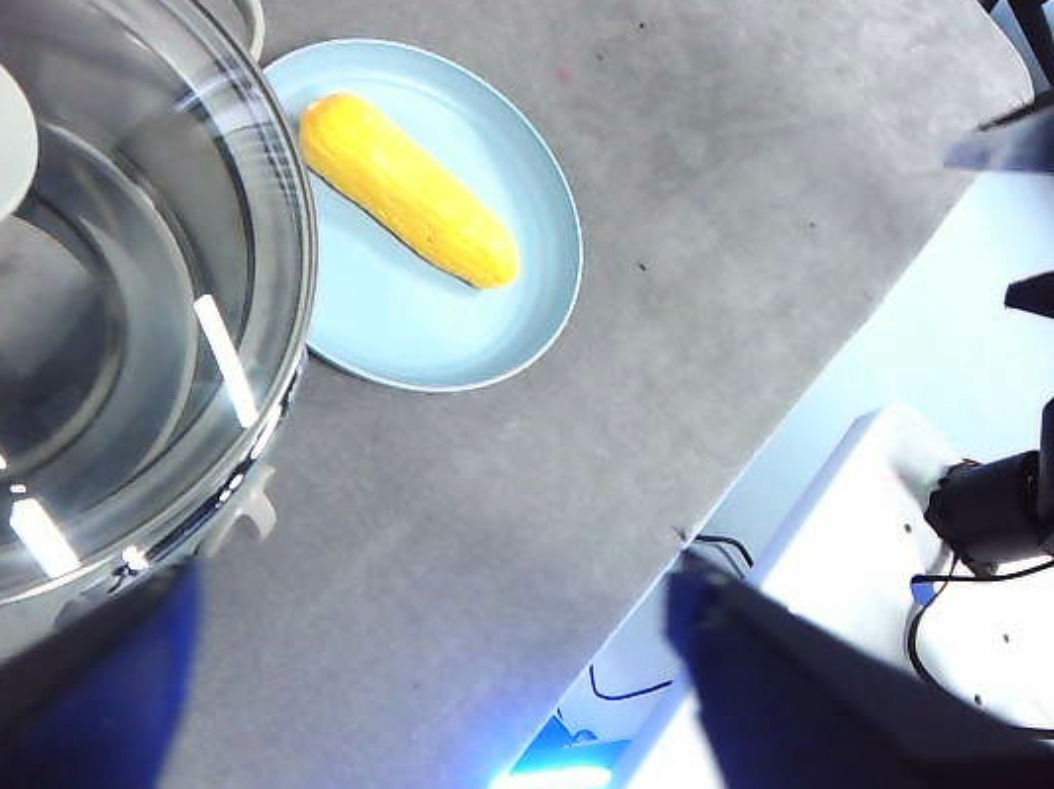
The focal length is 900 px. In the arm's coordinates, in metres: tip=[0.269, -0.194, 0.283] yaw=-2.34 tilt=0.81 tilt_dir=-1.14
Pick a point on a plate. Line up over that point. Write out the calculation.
Plate: pixel (396, 321)
Spot straight below the gripper: (205, 703)
Error right in the image ~ 0.079 m
Error up in the image ~ 0.187 m
Image right, in the arm's axes = (cos(yaw), sin(yaw)) = (cos(-2.34), sin(-2.34)) = (-0.696, -0.718)
Image up, in the arm's axes = (-sin(yaw), cos(yaw)) = (0.718, -0.696)
Move = error right * image right + error up * image up = 0.079 * (-0.696, -0.718) + 0.187 * (0.718, -0.696) = (0.079, -0.187) m
Target = tip + move = (0.269, -0.194) + (0.079, -0.187) = (0.348, -0.381) m
Distance to move = sqrt(0.079**2 + (-0.187)**2) = 0.203 m
Lined up to begin with (within 0.02 m)? 0.203 >= 0.02, so no
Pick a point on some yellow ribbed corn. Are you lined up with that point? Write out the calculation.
Yellow ribbed corn: pixel (362, 153)
Spot straight below the gripper: (205, 703)
Error right in the image ~ 0.049 m
Error up in the image ~ 0.257 m
Image right, in the arm's axes = (cos(yaw), sin(yaw)) = (cos(-2.34), sin(-2.34)) = (-0.696, -0.718)
Image up, in the arm's axes = (-sin(yaw), cos(yaw)) = (0.718, -0.696)
Move = error right * image right + error up * image up = 0.049 * (-0.696, -0.718) + 0.257 * (0.718, -0.696) = (0.150, -0.214) m
Target = tip + move = (0.269, -0.194) + (0.150, -0.214) = (0.419, -0.408) m
Distance to move = sqrt(0.150**2 + (-0.214)**2) = 0.261 m
Lined up (within 0.02 m)? 0.261 >= 0.02, so no
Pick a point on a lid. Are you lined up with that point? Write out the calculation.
Lid: pixel (50, 309)
Spot straight below the gripper: (205, 703)
Error right in the image ~ -0.077 m
Error up in the image ~ 0.138 m
Image right, in the arm's axes = (cos(yaw), sin(yaw)) = (cos(-2.34), sin(-2.34)) = (-0.696, -0.718)
Image up, in the arm's axes = (-sin(yaw), cos(yaw)) = (0.718, -0.696)
Move = error right * image right + error up * image up = -0.077 * (-0.696, -0.718) + 0.138 * (0.718, -0.696) = (0.153, -0.041) m
Target = tip + move = (0.269, -0.194) + (0.153, -0.041) = (0.422, -0.235) m
Distance to move = sqrt(0.153**2 + (-0.041)**2) = 0.158 m
Lined up (within 0.02 m)? 0.158 >= 0.02, so no
